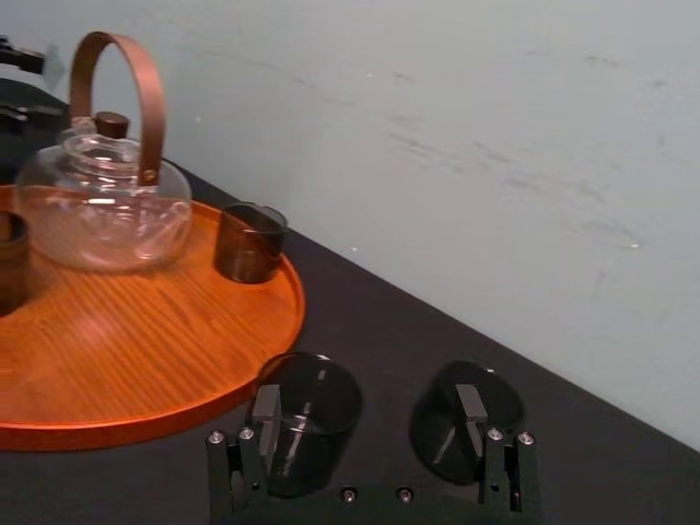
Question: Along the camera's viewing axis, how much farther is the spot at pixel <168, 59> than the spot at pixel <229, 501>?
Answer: Looks like 48.6 cm.

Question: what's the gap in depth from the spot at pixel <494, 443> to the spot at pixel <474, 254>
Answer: It's 34.0 cm farther away.

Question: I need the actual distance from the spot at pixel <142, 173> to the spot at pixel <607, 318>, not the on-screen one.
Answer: About 46.3 cm apart.

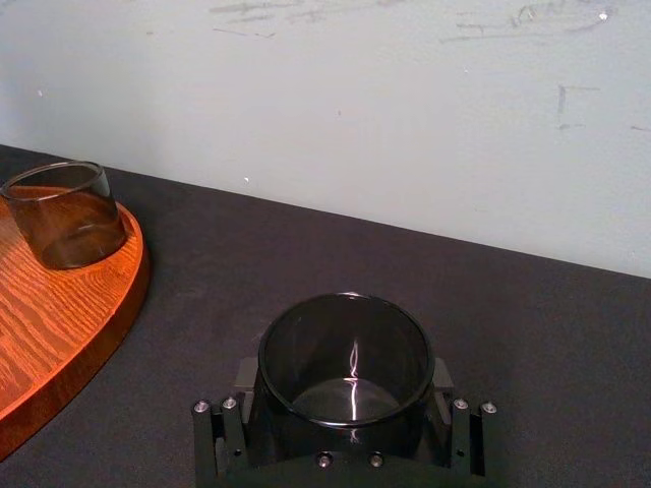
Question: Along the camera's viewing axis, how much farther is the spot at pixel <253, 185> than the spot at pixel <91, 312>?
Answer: Looks like 14.1 cm.

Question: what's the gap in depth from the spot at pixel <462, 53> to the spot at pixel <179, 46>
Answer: It's 9.4 cm farther away.

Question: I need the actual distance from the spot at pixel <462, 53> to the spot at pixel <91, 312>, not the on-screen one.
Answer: About 30.2 cm apart.

